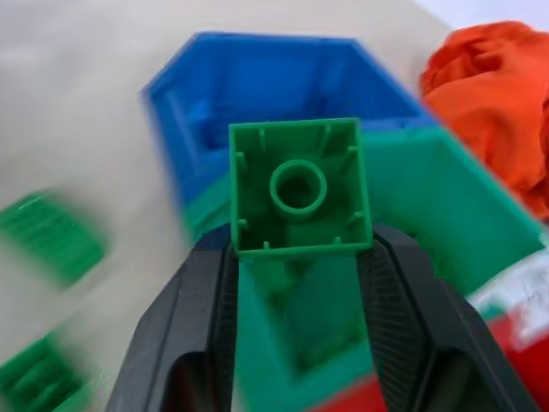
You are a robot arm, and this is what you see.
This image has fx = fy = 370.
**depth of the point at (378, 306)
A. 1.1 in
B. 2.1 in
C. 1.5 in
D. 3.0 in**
D

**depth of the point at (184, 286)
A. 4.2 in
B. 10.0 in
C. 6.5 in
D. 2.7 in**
D

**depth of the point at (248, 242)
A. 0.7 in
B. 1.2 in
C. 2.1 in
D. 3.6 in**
D

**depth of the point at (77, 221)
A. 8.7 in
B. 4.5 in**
A

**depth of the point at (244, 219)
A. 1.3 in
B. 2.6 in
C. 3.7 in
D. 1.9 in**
C

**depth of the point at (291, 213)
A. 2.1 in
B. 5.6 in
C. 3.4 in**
C

